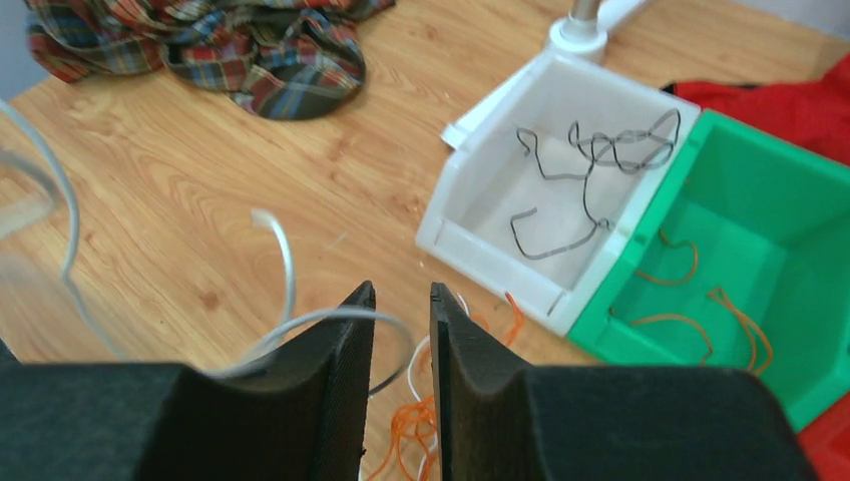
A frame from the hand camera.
In this photo, the way the white bin at (567,95) must go, left or right, to reach the plaid cloth at (267,50) is left.
If the green plastic bin at (751,199) were picked up and set down at the plaid cloth at (267,50), it would have traveled across the image to the left.
The answer for where the white bin at (567,95) is vertically in the image relative to the green plastic bin at (751,199) is up.
